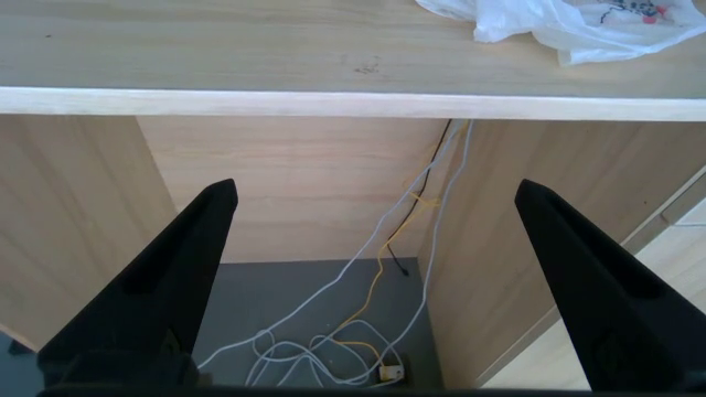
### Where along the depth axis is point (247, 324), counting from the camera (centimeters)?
111 cm

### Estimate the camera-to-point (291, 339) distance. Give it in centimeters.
109 cm

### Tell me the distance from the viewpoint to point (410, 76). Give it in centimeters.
26 cm

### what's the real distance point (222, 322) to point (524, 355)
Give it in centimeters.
84 cm

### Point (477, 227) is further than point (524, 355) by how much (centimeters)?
15 cm

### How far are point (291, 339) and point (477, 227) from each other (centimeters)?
64 cm

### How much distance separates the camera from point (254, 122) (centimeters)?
85 cm

